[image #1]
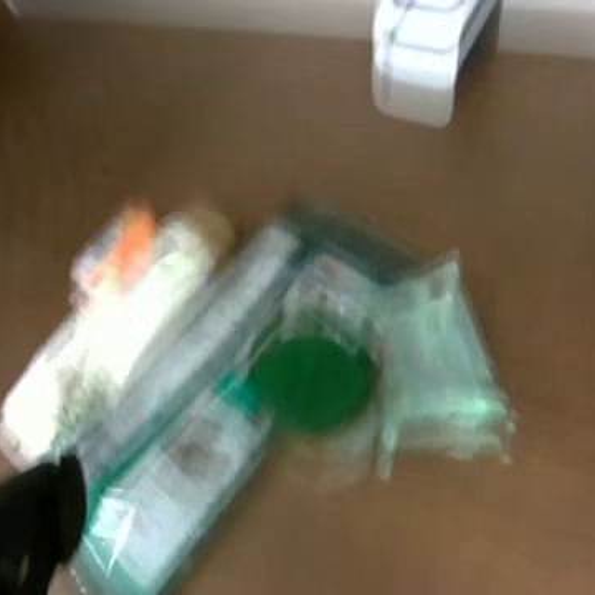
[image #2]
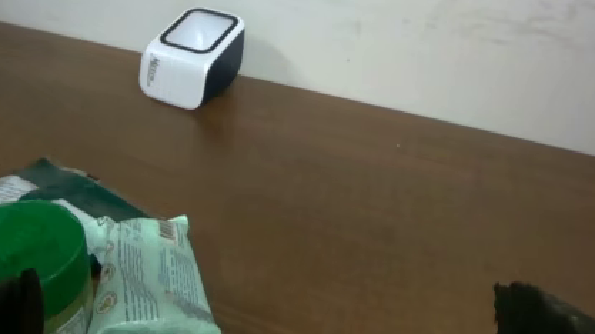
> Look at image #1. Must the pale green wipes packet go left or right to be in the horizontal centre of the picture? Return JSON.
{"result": "left"}
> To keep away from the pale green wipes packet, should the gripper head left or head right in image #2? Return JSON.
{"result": "right"}
